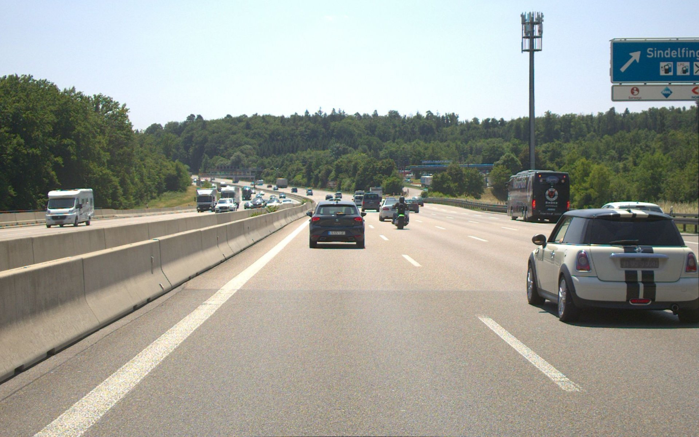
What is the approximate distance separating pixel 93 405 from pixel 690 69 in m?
53.5

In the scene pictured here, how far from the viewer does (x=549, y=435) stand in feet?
26.9

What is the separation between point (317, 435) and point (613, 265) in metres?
6.45

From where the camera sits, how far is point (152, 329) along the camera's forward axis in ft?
47.7

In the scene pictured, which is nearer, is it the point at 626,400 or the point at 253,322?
the point at 626,400

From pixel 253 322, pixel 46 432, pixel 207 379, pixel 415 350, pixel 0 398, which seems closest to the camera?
pixel 46 432

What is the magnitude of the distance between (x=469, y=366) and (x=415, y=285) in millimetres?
10309

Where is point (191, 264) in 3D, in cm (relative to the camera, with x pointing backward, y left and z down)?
(-2242, 279, 90)

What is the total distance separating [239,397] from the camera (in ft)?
31.4

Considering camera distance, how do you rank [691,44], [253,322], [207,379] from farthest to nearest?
1. [691,44]
2. [253,322]
3. [207,379]

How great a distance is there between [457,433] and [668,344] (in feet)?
19.1

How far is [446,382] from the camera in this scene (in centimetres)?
1045

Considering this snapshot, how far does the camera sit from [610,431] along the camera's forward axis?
8367mm

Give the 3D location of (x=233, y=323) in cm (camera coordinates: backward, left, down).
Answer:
(-1531, 140, 134)

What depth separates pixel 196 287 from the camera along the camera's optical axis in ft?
69.5

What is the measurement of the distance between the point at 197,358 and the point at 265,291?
8.49 metres

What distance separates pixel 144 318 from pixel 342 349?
4001mm

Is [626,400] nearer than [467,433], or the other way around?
[467,433]

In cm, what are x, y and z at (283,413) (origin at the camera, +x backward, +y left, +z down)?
(-900, 46, 143)

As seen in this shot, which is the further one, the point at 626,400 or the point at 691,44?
the point at 691,44

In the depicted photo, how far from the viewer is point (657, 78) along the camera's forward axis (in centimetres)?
5893

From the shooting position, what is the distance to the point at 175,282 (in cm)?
1981

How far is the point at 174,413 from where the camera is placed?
29.7 ft
